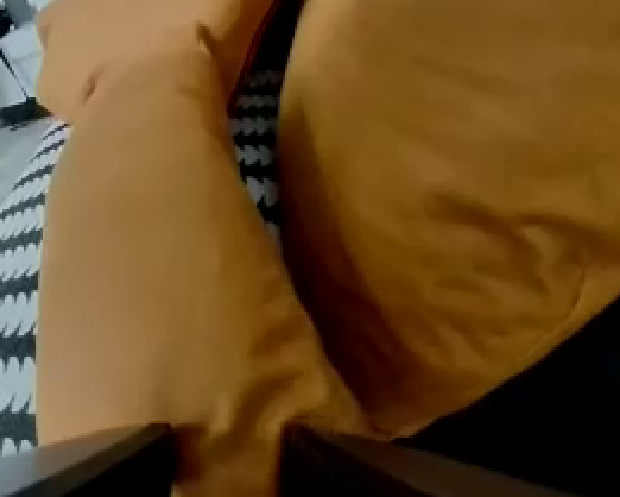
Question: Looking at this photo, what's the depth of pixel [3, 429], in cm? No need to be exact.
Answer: 19

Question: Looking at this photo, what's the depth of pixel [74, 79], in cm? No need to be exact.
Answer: 35

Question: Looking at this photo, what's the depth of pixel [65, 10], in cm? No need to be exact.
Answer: 35

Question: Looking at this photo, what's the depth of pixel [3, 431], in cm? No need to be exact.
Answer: 19

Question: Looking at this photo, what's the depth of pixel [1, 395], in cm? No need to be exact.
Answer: 20

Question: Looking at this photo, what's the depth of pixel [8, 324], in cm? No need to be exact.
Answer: 24

